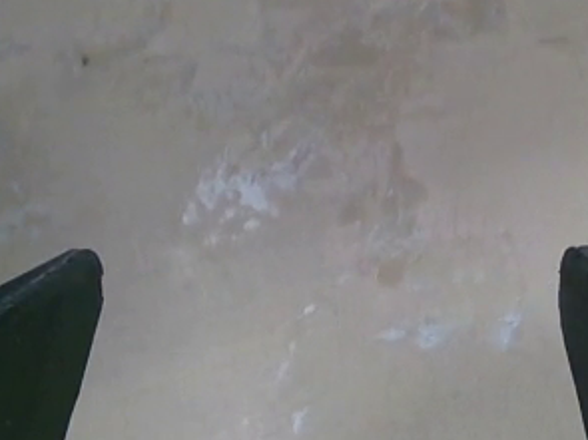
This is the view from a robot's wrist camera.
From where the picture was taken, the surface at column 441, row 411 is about 372 millimeters away.
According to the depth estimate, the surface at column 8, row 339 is 117 millimeters from the camera.
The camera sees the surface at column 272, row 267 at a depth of 398 millimeters.
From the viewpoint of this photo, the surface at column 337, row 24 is 432 millimeters away.
